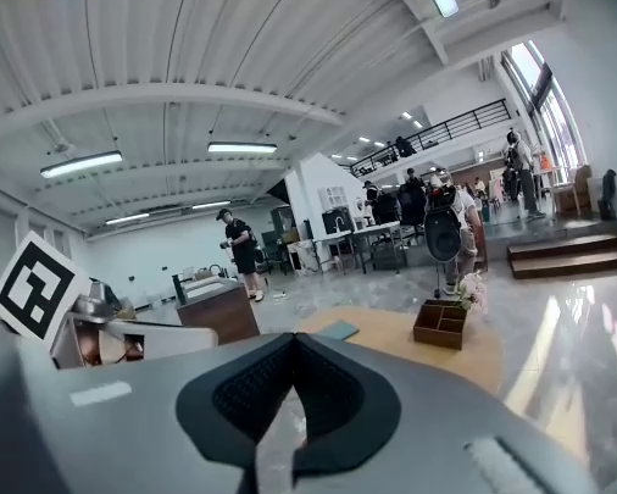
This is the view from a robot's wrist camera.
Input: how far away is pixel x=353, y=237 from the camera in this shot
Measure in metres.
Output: Around 3.670 m.
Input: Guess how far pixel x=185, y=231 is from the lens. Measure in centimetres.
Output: Somewhere near 439.1 cm.
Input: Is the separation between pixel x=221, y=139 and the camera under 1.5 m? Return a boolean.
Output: False
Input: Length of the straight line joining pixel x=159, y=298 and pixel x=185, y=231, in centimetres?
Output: roughly 200.4 cm
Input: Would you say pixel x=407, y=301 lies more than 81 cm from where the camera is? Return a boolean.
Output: True
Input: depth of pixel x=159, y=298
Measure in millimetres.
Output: It's about 3983 mm away.
